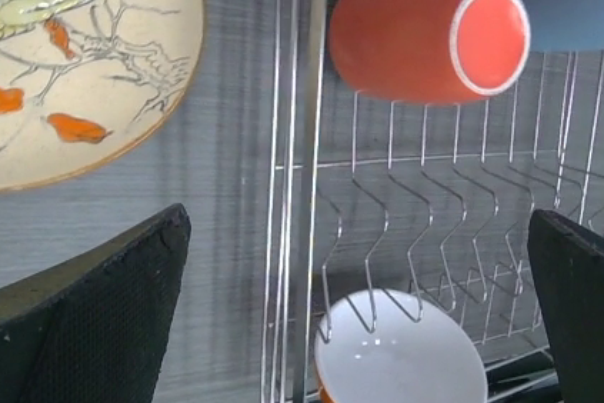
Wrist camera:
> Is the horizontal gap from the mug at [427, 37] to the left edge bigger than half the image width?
Yes.
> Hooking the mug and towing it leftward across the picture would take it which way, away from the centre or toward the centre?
Toward the centre.
